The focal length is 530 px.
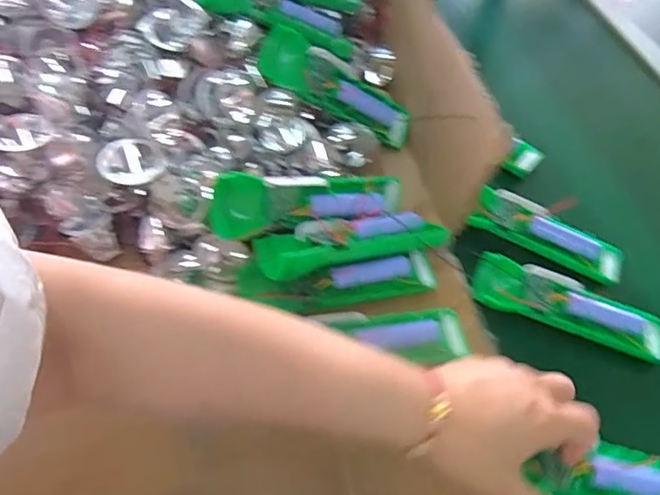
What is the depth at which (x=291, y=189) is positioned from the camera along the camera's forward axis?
39.8cm

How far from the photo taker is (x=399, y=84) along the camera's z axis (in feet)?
1.780

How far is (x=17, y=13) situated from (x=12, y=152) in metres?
0.116

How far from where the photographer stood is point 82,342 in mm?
245

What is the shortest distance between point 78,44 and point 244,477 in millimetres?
351

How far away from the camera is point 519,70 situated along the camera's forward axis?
1.191 metres

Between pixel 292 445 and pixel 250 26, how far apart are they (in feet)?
1.146

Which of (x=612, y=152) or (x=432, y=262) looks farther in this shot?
(x=612, y=152)

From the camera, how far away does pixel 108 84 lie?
1.317 feet

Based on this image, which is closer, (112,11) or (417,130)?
(112,11)

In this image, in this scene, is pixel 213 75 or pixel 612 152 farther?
pixel 612 152

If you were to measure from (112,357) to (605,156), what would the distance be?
1.237 meters

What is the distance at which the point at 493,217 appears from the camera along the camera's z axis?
49.4 centimetres

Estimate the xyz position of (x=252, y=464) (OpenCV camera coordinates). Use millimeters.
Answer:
(-52, 147, 356)

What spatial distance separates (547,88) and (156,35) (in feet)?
3.311

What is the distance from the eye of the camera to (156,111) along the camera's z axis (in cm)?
39.0

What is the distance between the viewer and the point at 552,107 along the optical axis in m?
1.200

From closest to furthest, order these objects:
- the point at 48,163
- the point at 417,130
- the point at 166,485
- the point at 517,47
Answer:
1. the point at 166,485
2. the point at 48,163
3. the point at 417,130
4. the point at 517,47

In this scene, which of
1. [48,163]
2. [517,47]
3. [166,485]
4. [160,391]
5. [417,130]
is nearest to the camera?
[160,391]

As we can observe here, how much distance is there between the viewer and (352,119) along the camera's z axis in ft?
1.641

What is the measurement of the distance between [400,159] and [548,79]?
2.720ft

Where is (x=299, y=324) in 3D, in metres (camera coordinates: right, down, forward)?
(-0.017, 0.043, 0.293)

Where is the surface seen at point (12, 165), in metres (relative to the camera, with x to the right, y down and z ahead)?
(-0.230, -0.060, 0.384)
